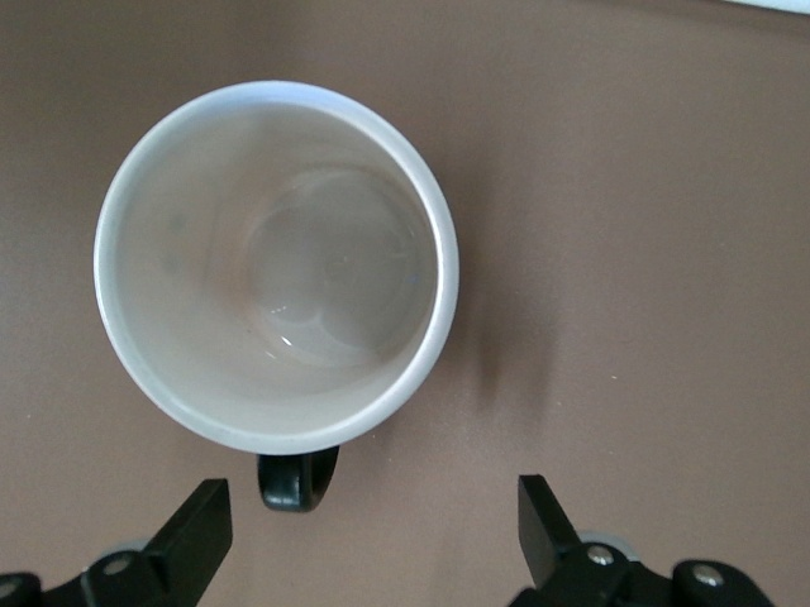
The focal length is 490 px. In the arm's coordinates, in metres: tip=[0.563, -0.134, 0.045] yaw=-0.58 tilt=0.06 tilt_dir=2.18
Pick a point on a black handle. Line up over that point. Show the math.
Black handle: at (296, 479)
Going straight down, the gripper lands at: (388, 435)
Error right in the image ≈ -0.018 m
Error up in the image ≈ 0.013 m (measured in the arm's xy plane; from this camera angle, the point appears below the landing spot)
Image right, in the arm's axes = (cos(yaw), sin(yaw)) = (cos(-0.58), sin(-0.58)) = (0.836, -0.548)
Image up, in the arm's axes = (-sin(yaw), cos(yaw)) = (0.548, 0.836)
Move = error right · image right + error up · image up = -0.018 · (0.836, -0.548) + 0.013 · (0.548, 0.836) = (-0.008, 0.021) m
New position = tip + move = (0.563, -0.134) + (-0.008, 0.021) = (0.555, -0.113) m
Length of the move = √((-0.008)² + 0.021²) = 0.022 m
Lined up before moving (within 0.02 m)? 0.022 ≥ 0.02, so no
